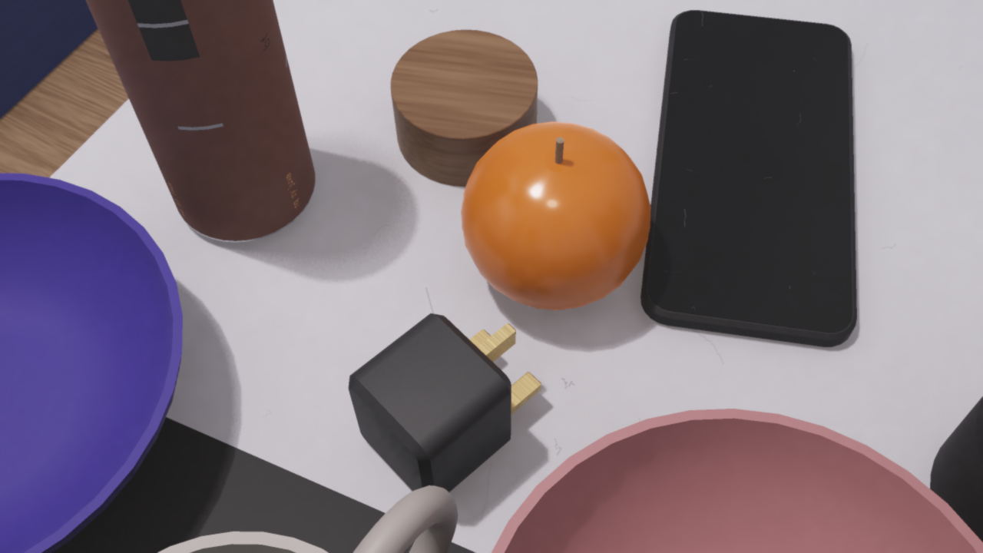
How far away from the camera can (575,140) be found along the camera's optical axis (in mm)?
343

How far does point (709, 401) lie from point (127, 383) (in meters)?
0.193

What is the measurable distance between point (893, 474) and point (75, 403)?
255 millimetres

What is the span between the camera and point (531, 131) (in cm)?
34.9

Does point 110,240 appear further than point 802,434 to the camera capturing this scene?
Yes

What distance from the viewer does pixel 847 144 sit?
1.326ft

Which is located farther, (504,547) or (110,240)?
(110,240)

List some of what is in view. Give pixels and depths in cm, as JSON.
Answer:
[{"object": "plug", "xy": [438, 402], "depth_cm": 31.0}]

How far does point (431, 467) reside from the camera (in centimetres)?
30.9

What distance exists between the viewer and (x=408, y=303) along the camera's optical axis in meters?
0.378

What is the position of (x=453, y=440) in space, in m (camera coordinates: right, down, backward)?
(-0.011, 0.047, -0.308)

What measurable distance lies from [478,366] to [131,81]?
0.450 ft

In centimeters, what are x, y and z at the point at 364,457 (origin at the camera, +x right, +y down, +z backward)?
(-4.1, 5.9, -34.6)

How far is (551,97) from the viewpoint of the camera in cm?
43.0

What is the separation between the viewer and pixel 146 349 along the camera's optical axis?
350 mm

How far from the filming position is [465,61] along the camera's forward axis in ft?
1.319

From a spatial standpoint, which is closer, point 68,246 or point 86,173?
point 68,246

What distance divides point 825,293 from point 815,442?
8.9cm
